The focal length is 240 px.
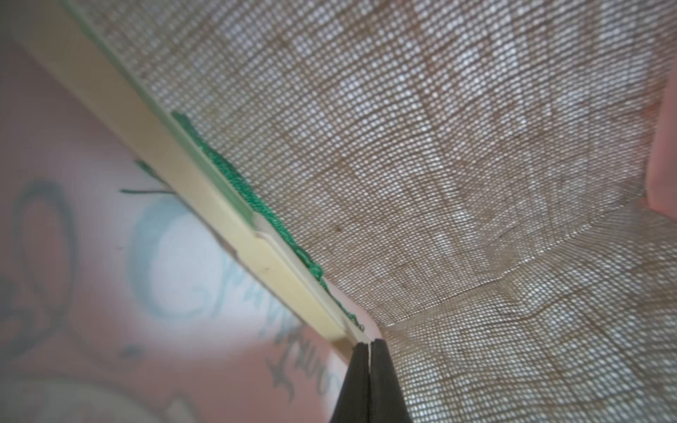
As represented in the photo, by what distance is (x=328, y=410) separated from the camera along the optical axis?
0.518 feet

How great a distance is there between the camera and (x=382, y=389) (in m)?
0.07

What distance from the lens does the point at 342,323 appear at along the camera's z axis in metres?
0.09

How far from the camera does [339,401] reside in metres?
0.06

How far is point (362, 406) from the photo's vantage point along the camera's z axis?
0.06 meters
